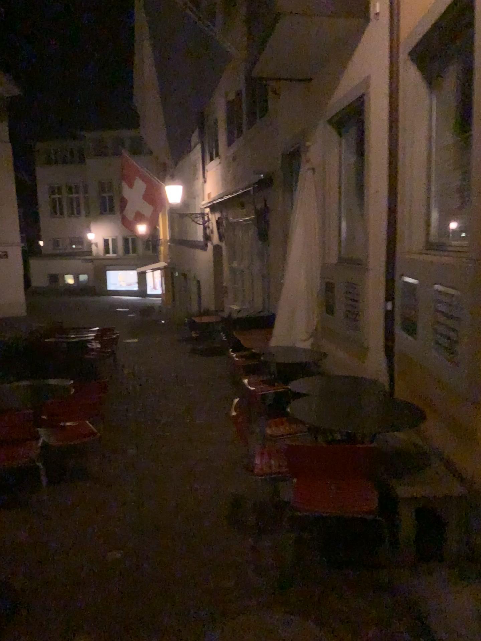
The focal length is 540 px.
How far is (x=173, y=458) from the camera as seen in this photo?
15.5ft

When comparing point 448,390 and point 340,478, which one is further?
point 448,390

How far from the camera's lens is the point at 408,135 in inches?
150

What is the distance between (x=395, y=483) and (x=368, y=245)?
2.55 m

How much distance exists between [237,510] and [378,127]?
3318 millimetres

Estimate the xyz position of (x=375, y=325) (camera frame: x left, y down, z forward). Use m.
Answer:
(-1.22, 0.11, 4.80)

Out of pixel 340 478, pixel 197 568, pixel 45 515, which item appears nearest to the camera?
pixel 340 478

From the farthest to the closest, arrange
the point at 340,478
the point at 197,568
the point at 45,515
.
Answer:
1. the point at 45,515
2. the point at 197,568
3. the point at 340,478

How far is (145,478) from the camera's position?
4285 mm

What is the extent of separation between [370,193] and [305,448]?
297 centimetres

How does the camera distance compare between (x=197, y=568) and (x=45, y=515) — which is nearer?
(x=197, y=568)

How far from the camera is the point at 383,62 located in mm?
4422

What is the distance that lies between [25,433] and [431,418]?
8.78 feet

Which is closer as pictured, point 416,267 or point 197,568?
point 197,568

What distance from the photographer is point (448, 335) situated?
120 inches

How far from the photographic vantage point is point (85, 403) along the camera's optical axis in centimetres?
403

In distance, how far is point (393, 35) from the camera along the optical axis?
13.7ft

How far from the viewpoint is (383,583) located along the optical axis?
2658mm

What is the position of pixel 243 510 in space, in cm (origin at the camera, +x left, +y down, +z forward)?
(-2, 130, 353)

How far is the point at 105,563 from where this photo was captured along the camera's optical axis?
3010mm

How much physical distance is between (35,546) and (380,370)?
3081mm

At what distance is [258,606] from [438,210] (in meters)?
2.70

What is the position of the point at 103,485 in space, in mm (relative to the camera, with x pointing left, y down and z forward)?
(1057, 1332, 4137)
